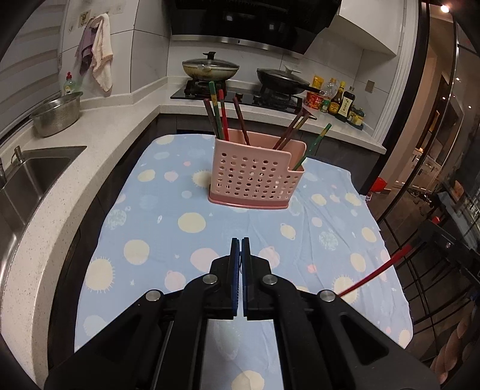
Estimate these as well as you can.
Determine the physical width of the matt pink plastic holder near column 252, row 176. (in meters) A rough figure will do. 0.18
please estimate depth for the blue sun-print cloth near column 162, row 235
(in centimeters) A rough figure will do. 31
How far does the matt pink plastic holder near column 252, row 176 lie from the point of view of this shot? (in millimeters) 350
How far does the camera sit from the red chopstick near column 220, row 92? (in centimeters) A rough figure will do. 31
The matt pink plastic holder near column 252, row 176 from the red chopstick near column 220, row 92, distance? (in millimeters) 174
